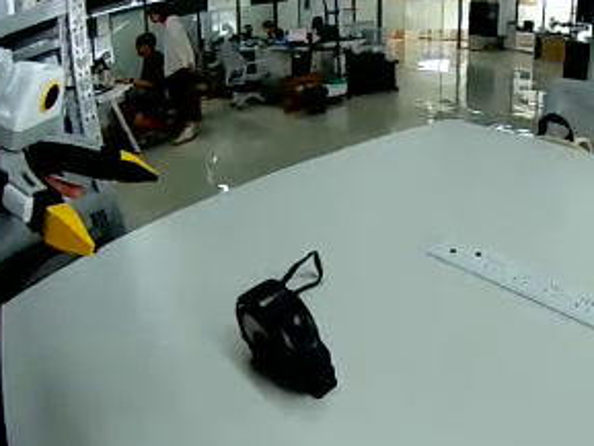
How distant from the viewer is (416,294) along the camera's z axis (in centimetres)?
47.0

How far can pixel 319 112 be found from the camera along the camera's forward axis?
4482 mm

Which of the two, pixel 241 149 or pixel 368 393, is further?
pixel 241 149

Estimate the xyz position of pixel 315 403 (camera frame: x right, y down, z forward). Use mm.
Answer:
(10, 156, 357)

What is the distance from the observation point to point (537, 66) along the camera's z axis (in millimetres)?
4508

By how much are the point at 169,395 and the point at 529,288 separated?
41.0 cm

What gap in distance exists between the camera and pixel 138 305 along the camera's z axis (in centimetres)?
55.0

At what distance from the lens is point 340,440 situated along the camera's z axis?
0.317 meters

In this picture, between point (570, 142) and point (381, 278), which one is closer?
point (381, 278)

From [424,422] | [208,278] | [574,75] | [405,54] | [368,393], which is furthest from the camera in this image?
[405,54]

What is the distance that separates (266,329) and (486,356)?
20.6cm

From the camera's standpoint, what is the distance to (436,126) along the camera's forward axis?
1.102 meters

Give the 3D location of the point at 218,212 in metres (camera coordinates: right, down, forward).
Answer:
(-0.140, -0.020, 0.766)

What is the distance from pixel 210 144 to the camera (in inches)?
156.12

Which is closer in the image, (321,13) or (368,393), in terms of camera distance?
(368,393)

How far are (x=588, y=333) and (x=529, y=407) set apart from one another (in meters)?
0.126

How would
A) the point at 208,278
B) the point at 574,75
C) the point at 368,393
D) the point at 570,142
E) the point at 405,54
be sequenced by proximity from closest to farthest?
the point at 368,393, the point at 208,278, the point at 570,142, the point at 574,75, the point at 405,54

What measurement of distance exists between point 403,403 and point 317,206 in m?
0.430

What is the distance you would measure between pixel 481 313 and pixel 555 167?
0.522 metres

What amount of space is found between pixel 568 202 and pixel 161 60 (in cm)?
429.8

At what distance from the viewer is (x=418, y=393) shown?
0.345 metres

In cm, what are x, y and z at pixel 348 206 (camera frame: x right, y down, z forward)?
(8.3, -2.6, 70.3)

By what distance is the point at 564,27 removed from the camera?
436.6 centimetres
